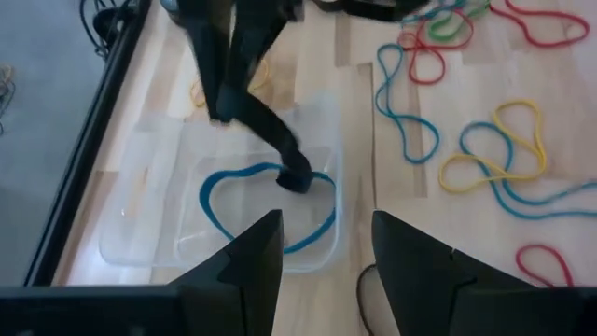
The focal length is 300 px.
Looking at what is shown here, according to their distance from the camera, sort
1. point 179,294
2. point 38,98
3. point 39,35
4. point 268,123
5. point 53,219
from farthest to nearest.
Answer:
1. point 39,35
2. point 38,98
3. point 53,219
4. point 268,123
5. point 179,294

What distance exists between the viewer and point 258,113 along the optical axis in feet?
0.575

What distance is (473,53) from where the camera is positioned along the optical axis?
300 mm

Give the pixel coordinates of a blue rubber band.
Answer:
[224,201]

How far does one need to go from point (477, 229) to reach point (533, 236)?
38 mm

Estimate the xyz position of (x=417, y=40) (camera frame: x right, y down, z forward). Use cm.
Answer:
(12.6, -14.1, 32.4)

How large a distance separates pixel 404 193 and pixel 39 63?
2.916 meters

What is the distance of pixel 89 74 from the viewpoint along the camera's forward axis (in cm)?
197.2

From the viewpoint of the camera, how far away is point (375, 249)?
0.333ft

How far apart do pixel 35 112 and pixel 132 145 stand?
2.256 meters

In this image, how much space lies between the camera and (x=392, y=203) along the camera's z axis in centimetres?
26.8

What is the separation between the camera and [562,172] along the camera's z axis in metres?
0.238

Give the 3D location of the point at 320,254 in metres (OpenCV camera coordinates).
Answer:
(0.017, 0.074, 0.268)

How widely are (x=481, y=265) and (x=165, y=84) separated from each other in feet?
1.441

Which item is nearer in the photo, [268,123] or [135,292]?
[135,292]

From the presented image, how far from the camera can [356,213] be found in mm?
273

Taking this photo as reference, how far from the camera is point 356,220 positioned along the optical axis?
10.65 inches

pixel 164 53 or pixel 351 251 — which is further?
pixel 164 53
